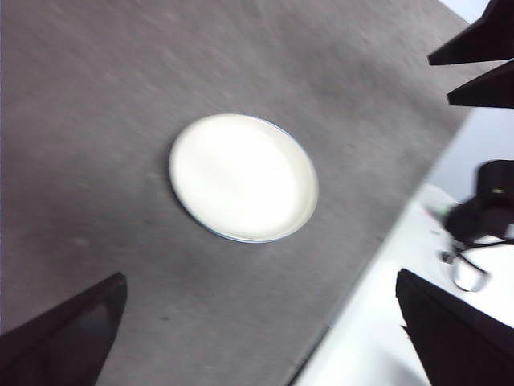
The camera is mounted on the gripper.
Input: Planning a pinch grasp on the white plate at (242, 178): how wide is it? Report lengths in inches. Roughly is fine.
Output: 8 in.
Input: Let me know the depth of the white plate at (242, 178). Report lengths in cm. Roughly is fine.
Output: 52 cm.
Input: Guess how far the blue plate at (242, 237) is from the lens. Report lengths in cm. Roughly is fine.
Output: 48 cm.
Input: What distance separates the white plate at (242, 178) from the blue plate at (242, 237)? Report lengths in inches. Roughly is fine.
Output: 4 in.
